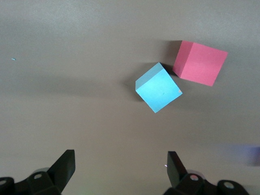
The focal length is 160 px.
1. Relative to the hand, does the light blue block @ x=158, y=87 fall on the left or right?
right
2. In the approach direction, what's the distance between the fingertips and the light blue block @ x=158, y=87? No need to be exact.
about 12 centimetres
